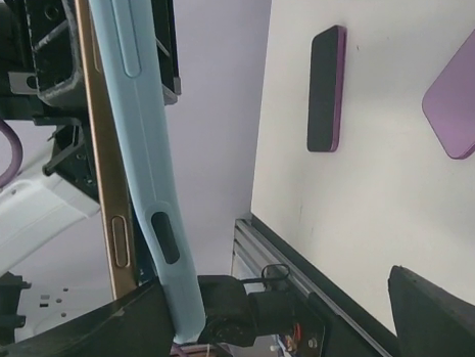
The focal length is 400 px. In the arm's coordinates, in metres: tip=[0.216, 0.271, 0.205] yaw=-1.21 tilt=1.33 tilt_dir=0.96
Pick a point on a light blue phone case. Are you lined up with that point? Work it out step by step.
Light blue phone case: pixel (120, 1)
Spot straight below the gripper: (285, 273)
Offset right in the picture ~ 0.040 m (measured in the arm's xy plane; from this camera angle, the point appears left of the landing spot)
Offset up in the picture ~ 0.068 m
Picture right, in the arm's axes = (cos(yaw), sin(yaw)) = (cos(-1.21), sin(-1.21)) = (0.353, -0.936)
Picture up, in the arm's axes = (-sin(yaw), cos(yaw)) = (0.936, 0.353)
Move = offset right * picture right + offset up * picture up = 0.040 * (0.353, -0.936) + 0.068 * (0.936, 0.353) = (0.078, -0.013) m
Target = tip + move = (0.216, 0.271) + (0.078, -0.013) = (0.294, 0.258) m
Distance to move = sqrt(0.078**2 + (-0.013)**2) = 0.079 m
Lined up (within 0.02 m)? 0.079 >= 0.02, so no
